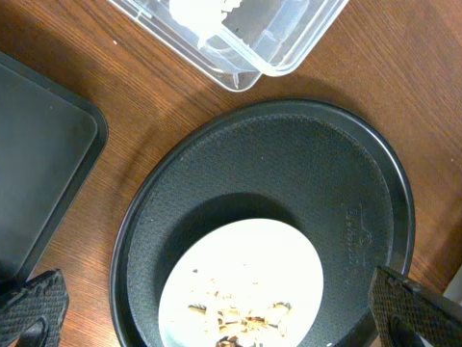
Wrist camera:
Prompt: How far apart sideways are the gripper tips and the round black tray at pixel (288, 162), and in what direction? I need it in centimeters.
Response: right: 7 cm

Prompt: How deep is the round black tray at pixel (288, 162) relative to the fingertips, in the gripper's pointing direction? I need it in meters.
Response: approx. 0.24 m

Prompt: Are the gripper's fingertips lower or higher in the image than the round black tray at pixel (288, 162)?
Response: lower

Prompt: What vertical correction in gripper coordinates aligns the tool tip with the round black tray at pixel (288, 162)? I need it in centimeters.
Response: down: 6 cm

